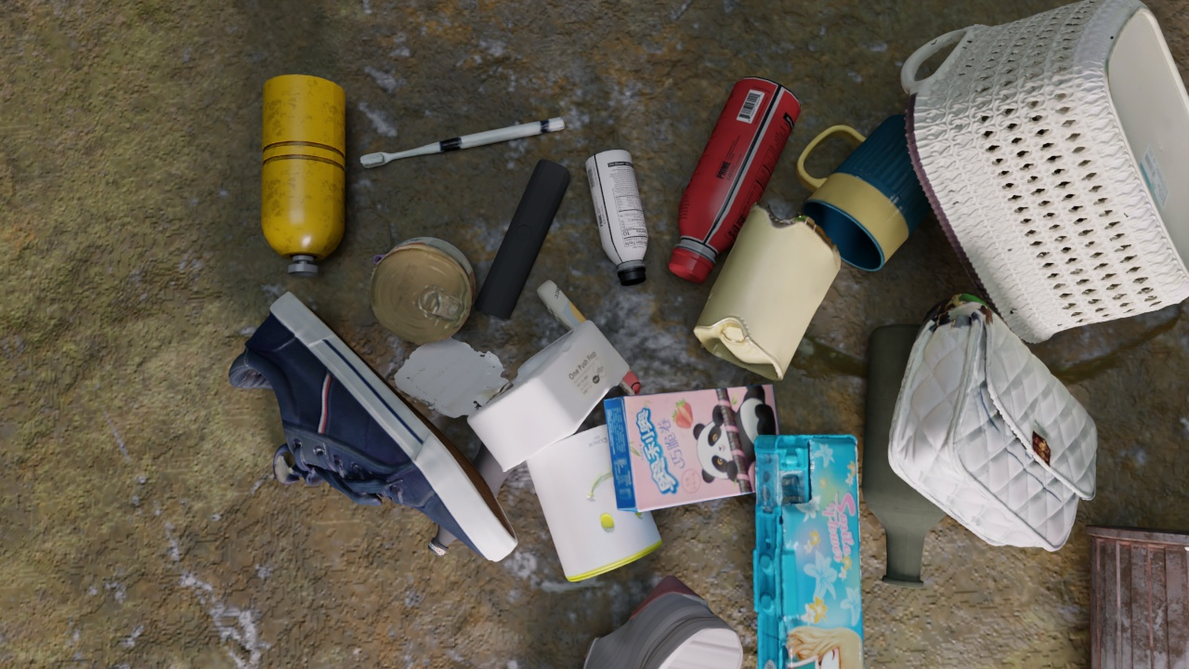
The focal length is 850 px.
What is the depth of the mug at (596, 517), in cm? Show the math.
Opposite edges: (566, 438), (617, 568)
Actual size ≈ 11.4 cm
Size in the image = √((617 - 566)² + (568 - 438)²) = 140 px
Distance = focal length × actual size / size in the image = 850 × 11.4 / 140 = 69.2 cm
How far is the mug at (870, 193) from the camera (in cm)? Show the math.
Opposite edges: (835, 125), (878, 271)
Actual size ≈ 12.7 cm
Size in the image = √((878 - 835)² + (271 - 125)²) = 152 px
Distance = focal length × actual size / size in the image = 850 × 12.7 / 152 = 71.0 cm
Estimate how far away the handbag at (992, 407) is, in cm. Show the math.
Opposite edges: (909, 352), (1091, 498)
Actual size ≈ 17.6 cm
Size in the image = √((1091 - 909)² + (498 - 352)²) = 233 px
Distance = focal length × actual size / size in the image = 850 × 17.6 / 233 = 64.2 cm
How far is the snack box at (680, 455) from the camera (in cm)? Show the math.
Opposite edges: (607, 432), (778, 432)
Actual size ≈ 13.7 cm
Size in the image = 778 - 607 = 171 px
Distance = focal length × actual size / size in the image = 850 × 13.7 / 171 = 68.1 cm
